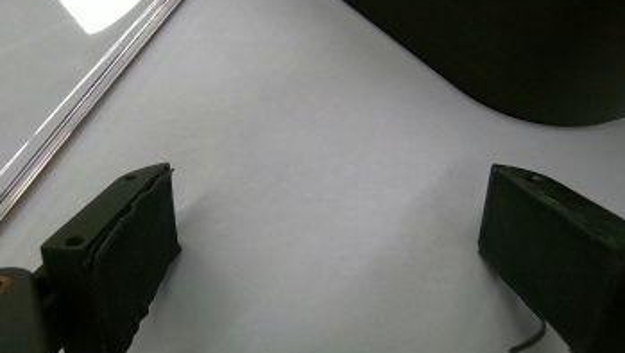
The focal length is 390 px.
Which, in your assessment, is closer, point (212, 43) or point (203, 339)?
point (203, 339)

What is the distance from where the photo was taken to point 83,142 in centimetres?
11.4

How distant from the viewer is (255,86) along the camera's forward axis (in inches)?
4.96

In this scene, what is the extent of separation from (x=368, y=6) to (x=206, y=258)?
10.0 centimetres

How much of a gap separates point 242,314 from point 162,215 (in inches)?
1.27

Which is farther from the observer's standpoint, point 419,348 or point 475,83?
point 475,83

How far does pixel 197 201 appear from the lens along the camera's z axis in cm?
10.8

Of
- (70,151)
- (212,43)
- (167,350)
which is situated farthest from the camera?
(212,43)

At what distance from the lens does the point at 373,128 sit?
121mm

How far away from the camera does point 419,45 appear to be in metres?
0.127

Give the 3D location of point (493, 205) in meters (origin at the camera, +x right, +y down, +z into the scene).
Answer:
(0.040, 0.006, 0.089)

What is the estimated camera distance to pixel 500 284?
9.7 cm

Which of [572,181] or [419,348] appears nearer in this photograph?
[419,348]

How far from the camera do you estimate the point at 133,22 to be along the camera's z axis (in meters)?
0.137

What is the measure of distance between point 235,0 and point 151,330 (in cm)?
11.6

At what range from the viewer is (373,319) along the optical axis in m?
0.096

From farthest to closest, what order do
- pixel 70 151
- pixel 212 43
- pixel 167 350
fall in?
1. pixel 212 43
2. pixel 70 151
3. pixel 167 350

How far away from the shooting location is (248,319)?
0.094 m

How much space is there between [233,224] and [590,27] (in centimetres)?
9.8

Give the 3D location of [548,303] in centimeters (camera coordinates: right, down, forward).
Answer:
(4.3, 2.3, 7.4)

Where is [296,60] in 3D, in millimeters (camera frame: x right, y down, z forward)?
(-6, -40, 132)

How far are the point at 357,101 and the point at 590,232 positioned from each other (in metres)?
0.075

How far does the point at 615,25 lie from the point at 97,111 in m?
0.139
